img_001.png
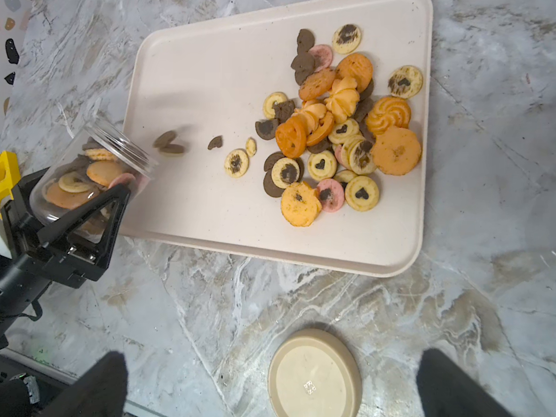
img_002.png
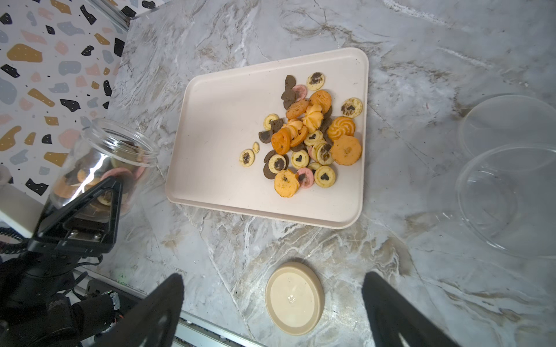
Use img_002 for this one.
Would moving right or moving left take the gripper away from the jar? Right.
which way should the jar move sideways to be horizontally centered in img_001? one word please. Right.
